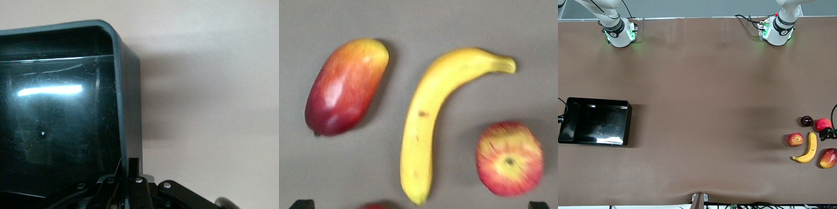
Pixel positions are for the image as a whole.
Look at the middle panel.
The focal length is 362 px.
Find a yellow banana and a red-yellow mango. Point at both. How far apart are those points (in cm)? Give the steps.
Yellow banana: at (427, 112), depth ~ 37.8 cm
Red-yellow mango: at (345, 86), depth ~ 37.1 cm
Gap in the image plane ~ 8.8 cm
Depth gap = 37.8 - 37.1 = 0.7 cm
Distance = sqrt(gap in the image plane**2 + depth gap**2) = sqrt(8.8**2 + 0.7**2) = 8.8 cm
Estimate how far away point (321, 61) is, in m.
0.428
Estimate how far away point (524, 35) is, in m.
0.399
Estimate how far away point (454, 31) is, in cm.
40.8
